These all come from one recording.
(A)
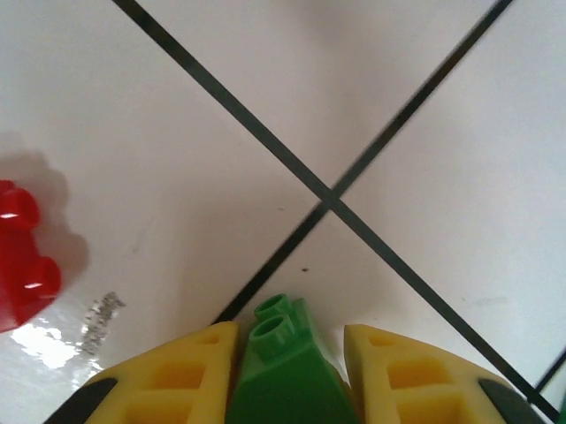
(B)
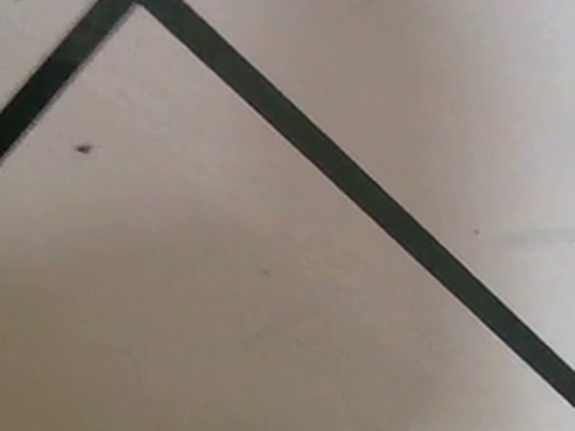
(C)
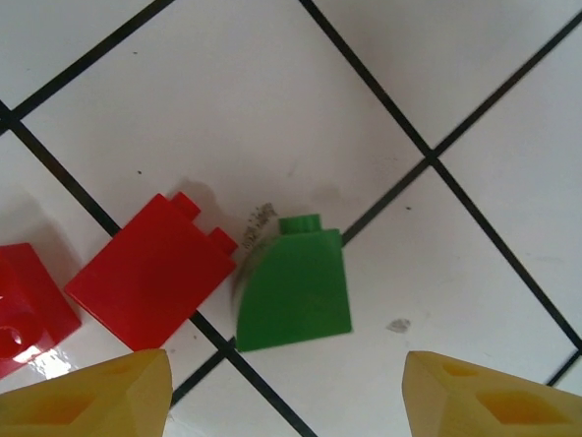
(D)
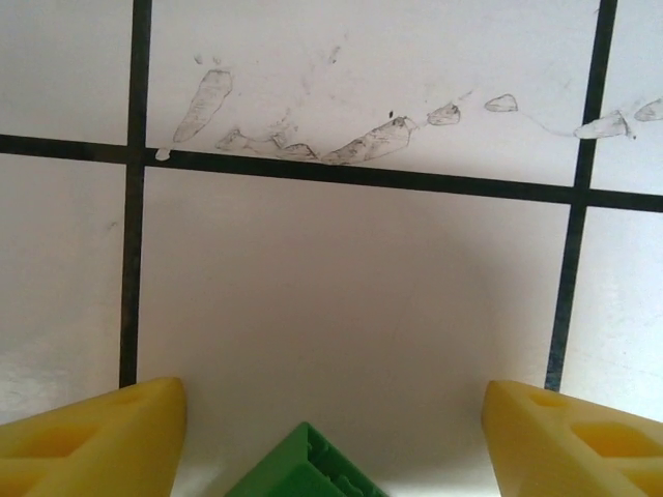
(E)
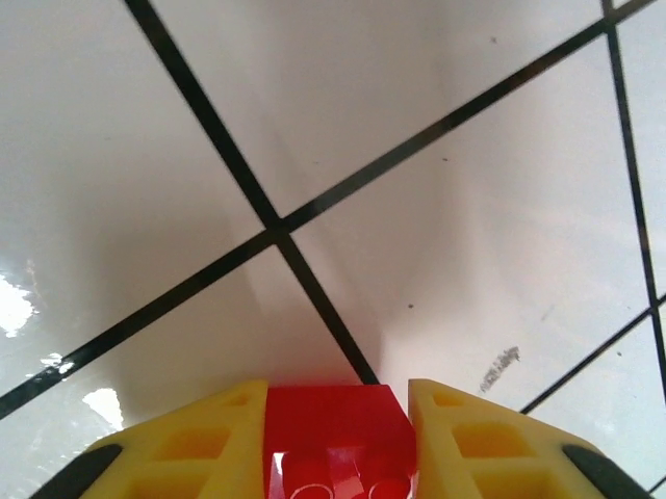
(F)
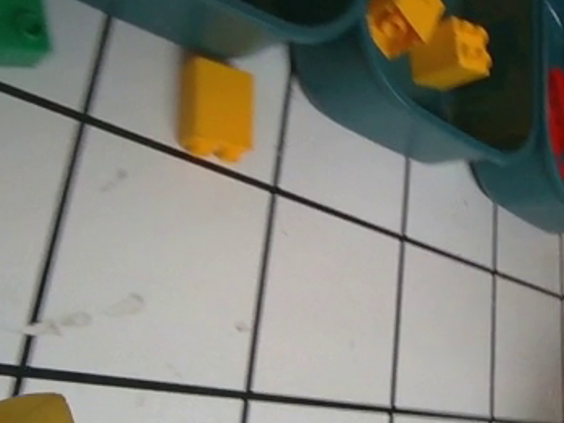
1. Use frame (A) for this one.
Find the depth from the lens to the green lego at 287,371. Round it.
Approximately 6 cm.
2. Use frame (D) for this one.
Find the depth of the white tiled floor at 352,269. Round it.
Roughly 9 cm.
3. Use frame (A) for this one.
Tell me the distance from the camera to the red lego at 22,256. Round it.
About 8 cm from the camera.
